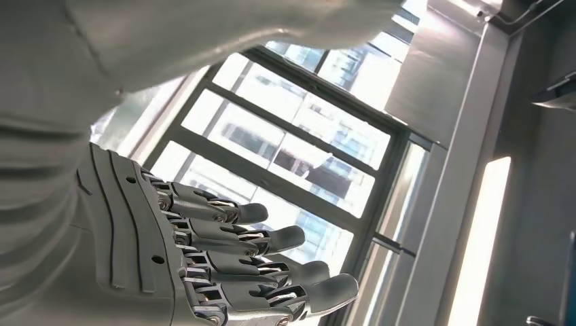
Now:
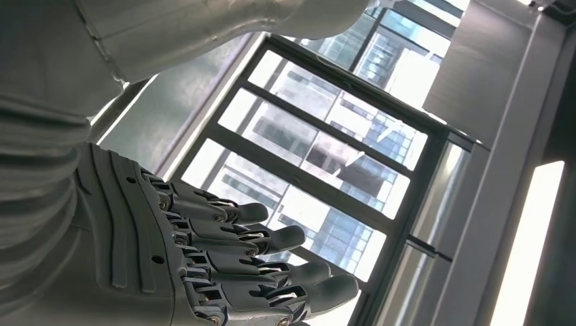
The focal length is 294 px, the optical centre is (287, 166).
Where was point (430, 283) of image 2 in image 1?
[396, 279]
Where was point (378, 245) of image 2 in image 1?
[346, 244]
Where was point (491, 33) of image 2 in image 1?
[445, 40]
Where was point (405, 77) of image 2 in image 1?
[368, 80]
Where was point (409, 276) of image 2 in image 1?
[376, 273]
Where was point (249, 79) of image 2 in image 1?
[214, 81]
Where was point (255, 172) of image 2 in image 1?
[222, 175]
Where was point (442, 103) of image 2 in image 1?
[402, 105]
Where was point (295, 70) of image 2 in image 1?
[262, 72]
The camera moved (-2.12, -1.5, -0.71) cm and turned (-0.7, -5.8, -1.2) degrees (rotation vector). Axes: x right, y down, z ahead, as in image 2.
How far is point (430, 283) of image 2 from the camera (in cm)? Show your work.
Match in image 1: (396, 279)
Lens distortion: small
Without the rotation = (396, 279) rotated by (0.7, 5.8, 1.2) degrees = (428, 282)
Disparity in x = 428 - 430 = -2 px, too small to triangulate
Estimated depth ≈ 231.3 cm
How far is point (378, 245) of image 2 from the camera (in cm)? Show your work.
Match in image 1: (346, 244)
Lens distortion: small
Without the rotation = (346, 244) rotated by (0.7, 5.8, 1.2) degrees = (376, 244)
Disparity in x = 376 - 378 = -2 px, too small to triangulate
Estimated depth ≈ 246.8 cm
